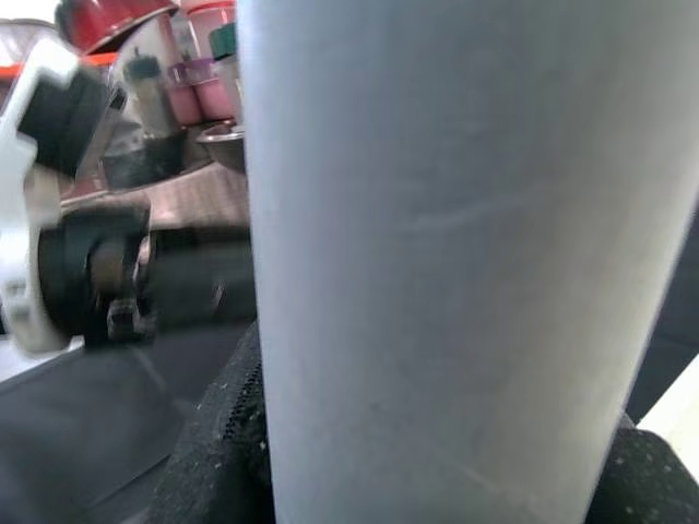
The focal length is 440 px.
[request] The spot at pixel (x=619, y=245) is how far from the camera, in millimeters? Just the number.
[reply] 48
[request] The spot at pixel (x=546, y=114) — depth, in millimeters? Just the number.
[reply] 42
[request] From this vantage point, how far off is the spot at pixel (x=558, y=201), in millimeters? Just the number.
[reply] 45
